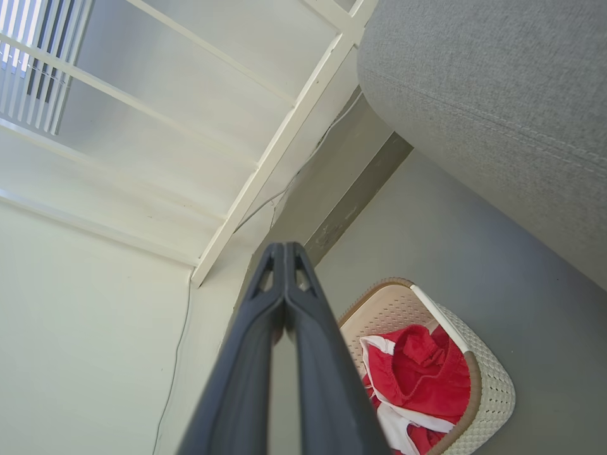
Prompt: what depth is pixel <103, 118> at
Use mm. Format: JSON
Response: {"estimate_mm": 876}

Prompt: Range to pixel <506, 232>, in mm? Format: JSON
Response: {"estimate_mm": 497}

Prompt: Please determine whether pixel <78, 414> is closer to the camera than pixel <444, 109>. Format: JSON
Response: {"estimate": false}

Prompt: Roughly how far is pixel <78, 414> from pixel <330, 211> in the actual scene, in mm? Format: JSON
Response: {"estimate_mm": 889}

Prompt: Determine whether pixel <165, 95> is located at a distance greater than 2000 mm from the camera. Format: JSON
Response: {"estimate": false}

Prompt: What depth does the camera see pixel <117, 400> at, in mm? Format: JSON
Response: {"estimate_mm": 839}

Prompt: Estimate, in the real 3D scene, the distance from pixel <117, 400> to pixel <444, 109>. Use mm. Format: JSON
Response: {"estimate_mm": 1060}

